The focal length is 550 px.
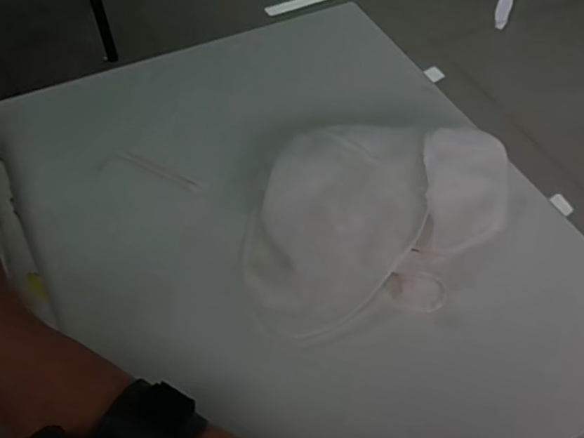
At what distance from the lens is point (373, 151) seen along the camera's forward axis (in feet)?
1.190

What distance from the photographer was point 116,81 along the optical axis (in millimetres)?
440

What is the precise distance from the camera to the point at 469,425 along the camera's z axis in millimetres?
296

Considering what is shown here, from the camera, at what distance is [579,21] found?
8.146 ft

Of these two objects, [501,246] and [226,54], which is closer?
[501,246]

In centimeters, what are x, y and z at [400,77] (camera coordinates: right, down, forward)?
(9.0, -11.7, 45.8)

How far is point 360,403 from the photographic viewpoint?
304 millimetres

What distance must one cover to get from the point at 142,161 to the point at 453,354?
245 millimetres

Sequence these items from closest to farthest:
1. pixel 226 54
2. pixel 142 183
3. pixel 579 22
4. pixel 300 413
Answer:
pixel 300 413
pixel 142 183
pixel 226 54
pixel 579 22

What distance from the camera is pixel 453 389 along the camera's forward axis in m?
0.306

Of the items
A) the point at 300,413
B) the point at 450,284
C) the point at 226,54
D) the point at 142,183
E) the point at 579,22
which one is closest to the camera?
the point at 300,413

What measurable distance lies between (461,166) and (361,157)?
6.6cm

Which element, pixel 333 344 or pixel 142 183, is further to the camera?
pixel 142 183

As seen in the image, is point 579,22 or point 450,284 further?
point 579,22

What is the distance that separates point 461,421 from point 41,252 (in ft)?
0.885

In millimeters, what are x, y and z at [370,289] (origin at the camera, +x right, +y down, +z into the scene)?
(47, 42, 328)

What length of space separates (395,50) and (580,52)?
2.517 meters

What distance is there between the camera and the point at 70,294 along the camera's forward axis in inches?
13.04

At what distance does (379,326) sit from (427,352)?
0.031 m

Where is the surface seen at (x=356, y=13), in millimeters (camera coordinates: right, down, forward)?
(59, -186, 501)

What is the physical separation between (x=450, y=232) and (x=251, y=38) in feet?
0.826

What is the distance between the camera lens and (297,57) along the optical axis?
0.488 m

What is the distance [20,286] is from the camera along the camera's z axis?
0.300m
